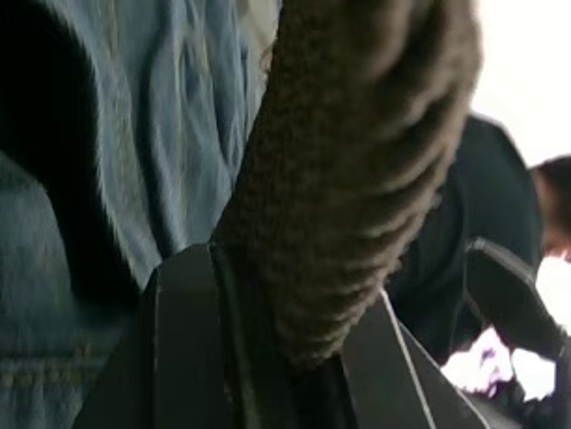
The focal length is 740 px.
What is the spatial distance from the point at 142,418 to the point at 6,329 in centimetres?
5.1

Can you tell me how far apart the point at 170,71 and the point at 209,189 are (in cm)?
4.7

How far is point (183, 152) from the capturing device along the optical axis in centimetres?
27.0

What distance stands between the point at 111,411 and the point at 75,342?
0.210 ft

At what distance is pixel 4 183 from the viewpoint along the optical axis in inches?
5.39

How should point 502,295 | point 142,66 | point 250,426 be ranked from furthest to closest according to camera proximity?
point 502,295 > point 142,66 > point 250,426

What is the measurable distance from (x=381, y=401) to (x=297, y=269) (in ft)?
0.044

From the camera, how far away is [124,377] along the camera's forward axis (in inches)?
2.54

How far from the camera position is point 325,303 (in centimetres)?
6.5

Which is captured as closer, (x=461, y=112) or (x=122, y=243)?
(x=461, y=112)

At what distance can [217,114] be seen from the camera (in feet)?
1.058

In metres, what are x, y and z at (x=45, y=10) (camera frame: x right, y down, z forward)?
(-0.048, -0.041, 0.144)

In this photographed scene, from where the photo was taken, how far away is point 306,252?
0.211ft

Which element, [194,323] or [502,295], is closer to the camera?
[194,323]

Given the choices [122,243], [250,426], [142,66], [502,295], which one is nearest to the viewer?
[250,426]

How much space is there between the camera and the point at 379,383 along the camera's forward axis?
6.5cm

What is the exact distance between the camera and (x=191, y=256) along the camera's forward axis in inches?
3.22

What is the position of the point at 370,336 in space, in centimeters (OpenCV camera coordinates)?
(0.8, 1.1, 6.9)

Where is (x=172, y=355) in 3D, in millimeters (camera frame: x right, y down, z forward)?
(-10, 13, 65)

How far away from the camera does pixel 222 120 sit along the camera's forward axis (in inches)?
12.74

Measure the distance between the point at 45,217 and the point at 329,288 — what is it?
0.291ft

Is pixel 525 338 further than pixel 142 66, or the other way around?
pixel 525 338
